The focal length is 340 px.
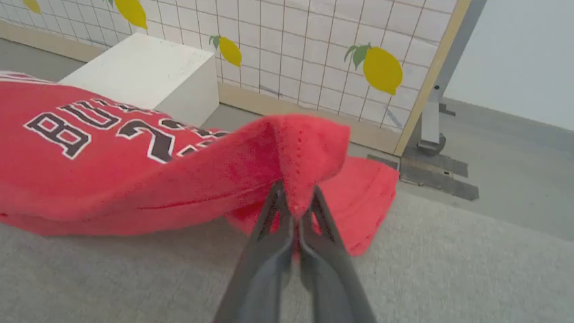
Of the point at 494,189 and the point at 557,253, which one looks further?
the point at 494,189

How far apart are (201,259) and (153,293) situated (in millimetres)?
29

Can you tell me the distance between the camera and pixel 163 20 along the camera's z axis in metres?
0.769

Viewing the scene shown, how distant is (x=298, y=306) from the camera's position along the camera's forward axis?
17.5 centimetres

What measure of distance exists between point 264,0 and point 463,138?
0.593 metres

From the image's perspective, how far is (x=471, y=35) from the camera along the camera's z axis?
0.729 metres

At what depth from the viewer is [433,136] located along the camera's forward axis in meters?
0.750

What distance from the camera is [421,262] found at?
20.7 centimetres

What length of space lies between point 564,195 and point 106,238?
3.057 feet

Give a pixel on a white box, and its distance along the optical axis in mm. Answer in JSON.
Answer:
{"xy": [145, 74], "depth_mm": 705}

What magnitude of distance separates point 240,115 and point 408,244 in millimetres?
705

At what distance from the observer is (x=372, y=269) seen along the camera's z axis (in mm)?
198

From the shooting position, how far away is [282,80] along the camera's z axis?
768 mm

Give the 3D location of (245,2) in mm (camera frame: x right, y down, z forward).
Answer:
(-82, -319, 672)

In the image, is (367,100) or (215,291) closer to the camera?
(215,291)

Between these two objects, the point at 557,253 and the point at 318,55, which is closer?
the point at 557,253

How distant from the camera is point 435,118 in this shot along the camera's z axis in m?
0.786

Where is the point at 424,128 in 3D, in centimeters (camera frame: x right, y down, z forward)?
(31.1, -7.5, 76.3)
